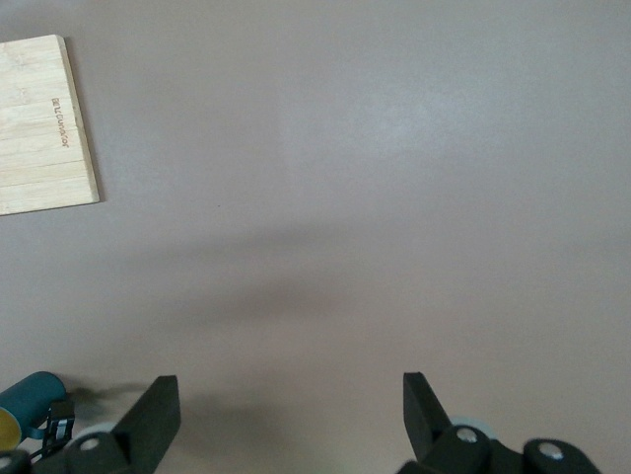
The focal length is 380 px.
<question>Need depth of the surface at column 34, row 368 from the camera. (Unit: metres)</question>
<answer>Around 0.649 metres.</answer>
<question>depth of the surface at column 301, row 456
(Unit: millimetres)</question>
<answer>Approximately 641 millimetres.</answer>
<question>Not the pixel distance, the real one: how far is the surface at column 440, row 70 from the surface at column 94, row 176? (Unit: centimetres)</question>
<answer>About 52.7 centimetres.</answer>
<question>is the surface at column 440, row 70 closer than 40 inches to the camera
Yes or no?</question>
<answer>yes</answer>
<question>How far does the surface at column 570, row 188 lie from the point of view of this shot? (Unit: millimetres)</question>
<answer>I'd say 529 millimetres.</answer>
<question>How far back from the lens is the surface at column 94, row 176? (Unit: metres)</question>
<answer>About 0.576 metres from the camera.</answer>
